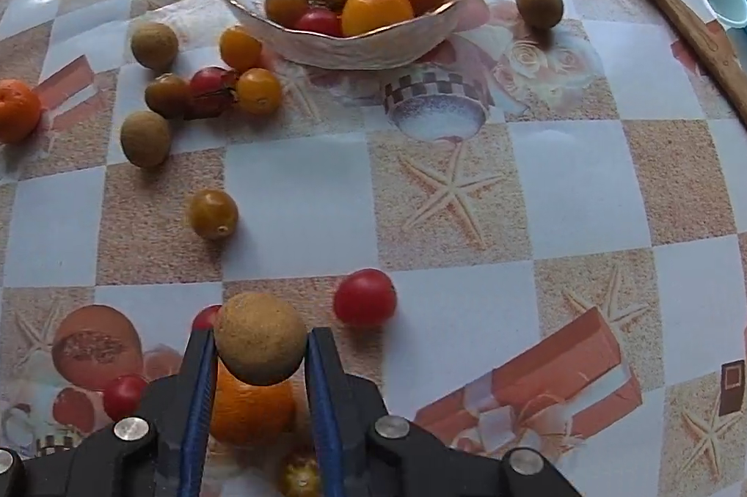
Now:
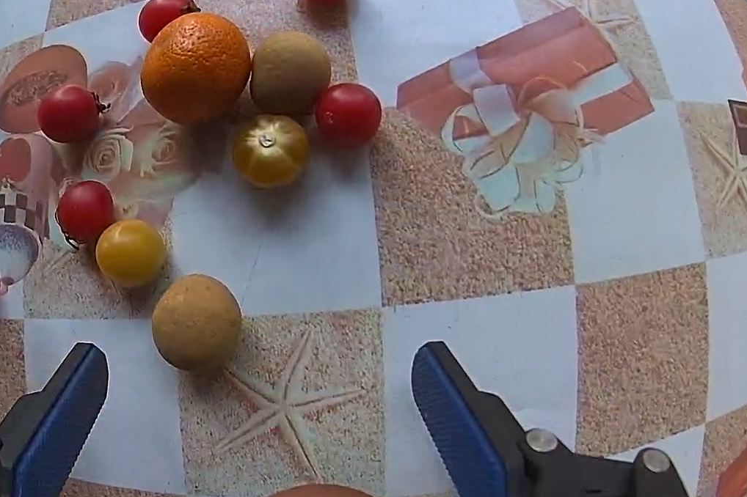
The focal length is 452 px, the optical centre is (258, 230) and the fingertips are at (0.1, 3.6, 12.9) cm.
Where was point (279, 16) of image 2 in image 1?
[319, 330]
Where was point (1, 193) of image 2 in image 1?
[69, 436]
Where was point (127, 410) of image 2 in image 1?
out of view
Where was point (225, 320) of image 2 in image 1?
out of view
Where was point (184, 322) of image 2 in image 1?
out of view
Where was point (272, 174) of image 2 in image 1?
out of view
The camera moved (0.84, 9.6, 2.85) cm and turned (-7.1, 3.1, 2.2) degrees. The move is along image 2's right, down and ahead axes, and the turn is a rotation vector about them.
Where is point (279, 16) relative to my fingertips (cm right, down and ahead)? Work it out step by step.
Match in image 1: (319, 330)
Lens distortion: too large to triangulate
Depth ≈ 15.3 cm
Right of the camera ≈ 0.8 cm
Down from the camera ≈ -7.9 cm
From the fingertips = (right, down, depth) - fingertips = (0.8, -7.9, 15.3) - (0.1, 3.6, 12.9) = (0.7, -11.5, 2.4) cm
Between the fingers? no
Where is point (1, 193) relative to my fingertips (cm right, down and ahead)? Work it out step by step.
Match in image 1: (69, 436)
Lens distortion: too large to triangulate
Depth ≈ 16.8 cm
Right of the camera ≈ -10.8 cm
Down from the camera ≈ -1.5 cm
From the fingertips = (right, down, depth) - fingertips = (-10.8, -1.5, 16.8) - (0.1, 3.6, 12.9) = (-10.9, -5.1, 3.9) cm
Between the fingers? no
